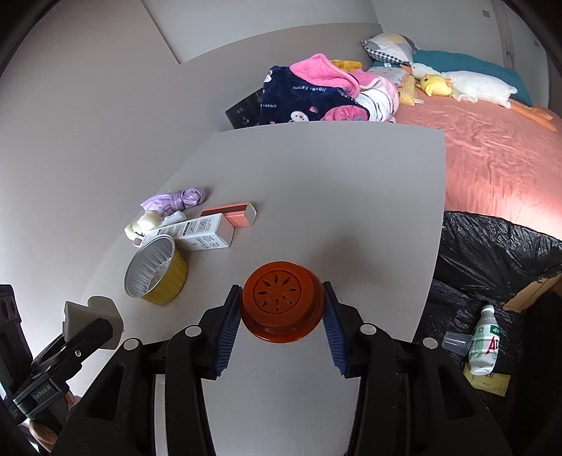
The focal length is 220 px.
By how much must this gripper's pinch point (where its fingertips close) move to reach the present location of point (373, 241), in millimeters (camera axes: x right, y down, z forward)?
(73, -32, 35)

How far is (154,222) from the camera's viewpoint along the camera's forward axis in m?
0.256

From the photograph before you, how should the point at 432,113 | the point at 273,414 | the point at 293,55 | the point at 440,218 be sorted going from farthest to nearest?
the point at 432,113
the point at 293,55
the point at 440,218
the point at 273,414

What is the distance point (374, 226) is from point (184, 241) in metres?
0.193

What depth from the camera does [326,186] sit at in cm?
22.2

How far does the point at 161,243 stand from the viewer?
22.9 centimetres

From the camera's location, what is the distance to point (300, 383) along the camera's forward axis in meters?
0.119

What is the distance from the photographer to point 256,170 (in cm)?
29.4

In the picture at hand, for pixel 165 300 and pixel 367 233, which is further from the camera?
pixel 165 300

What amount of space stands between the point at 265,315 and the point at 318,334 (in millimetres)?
64

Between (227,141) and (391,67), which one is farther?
(391,67)

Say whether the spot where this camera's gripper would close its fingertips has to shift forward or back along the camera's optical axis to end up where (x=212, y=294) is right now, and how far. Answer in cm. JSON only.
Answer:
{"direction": "forward", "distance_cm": 6.2}

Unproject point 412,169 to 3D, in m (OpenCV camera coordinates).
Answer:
(0.140, -0.071, 0.191)

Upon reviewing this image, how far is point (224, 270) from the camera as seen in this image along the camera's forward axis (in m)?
0.203

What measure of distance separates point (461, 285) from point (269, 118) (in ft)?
1.929

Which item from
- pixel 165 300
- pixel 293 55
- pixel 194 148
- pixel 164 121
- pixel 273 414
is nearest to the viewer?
pixel 273 414

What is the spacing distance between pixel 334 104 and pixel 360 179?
1.027ft

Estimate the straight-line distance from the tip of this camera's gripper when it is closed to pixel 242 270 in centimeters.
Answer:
7.6

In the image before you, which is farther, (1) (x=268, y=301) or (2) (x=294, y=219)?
(2) (x=294, y=219)

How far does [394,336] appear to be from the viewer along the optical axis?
0.380 ft

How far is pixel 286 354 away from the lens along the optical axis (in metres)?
0.136

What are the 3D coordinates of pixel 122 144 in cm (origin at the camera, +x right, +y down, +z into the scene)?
(-32.1, -18.5, 31.6)

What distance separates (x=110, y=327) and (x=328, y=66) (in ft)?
1.917

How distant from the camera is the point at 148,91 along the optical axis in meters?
0.314

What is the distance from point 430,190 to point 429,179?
1.6 centimetres

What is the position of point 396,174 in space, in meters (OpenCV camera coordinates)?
(0.120, -0.065, 0.196)

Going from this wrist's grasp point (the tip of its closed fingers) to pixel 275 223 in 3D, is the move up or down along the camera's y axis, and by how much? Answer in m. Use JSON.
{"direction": "up", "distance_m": 0.049}
